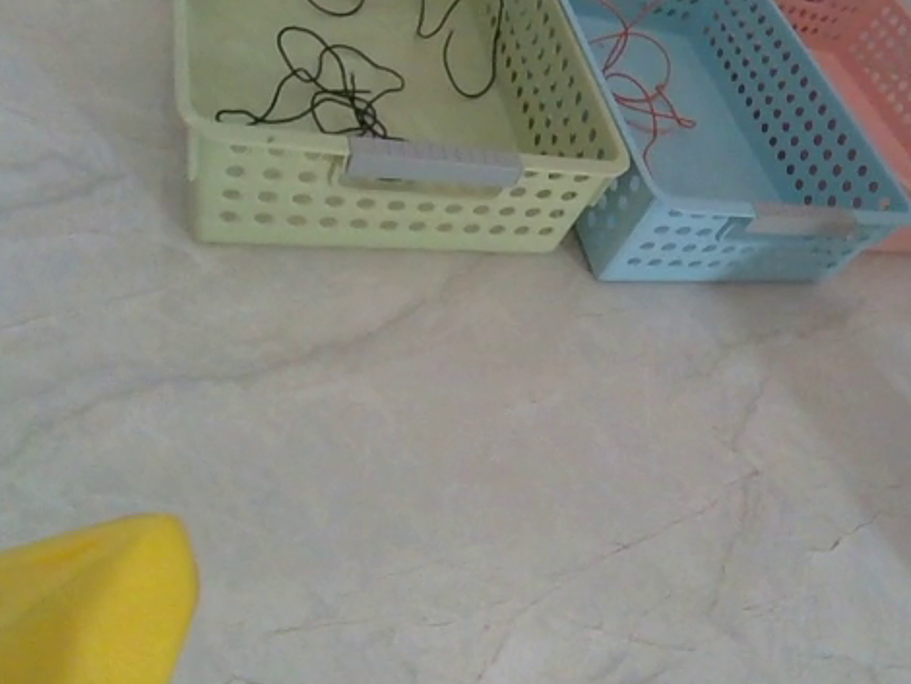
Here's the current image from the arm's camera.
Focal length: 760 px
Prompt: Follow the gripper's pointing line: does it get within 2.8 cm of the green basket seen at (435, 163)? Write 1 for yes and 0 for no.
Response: 0

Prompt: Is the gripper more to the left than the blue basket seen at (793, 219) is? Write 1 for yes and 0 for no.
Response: 1

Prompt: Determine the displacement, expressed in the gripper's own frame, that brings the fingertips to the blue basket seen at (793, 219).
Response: right: 12.4 cm; down: 8.8 cm; forward: 31.8 cm

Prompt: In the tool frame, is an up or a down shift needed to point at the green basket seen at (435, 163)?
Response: down

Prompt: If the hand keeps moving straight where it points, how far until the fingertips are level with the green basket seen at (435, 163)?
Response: 24.9 cm

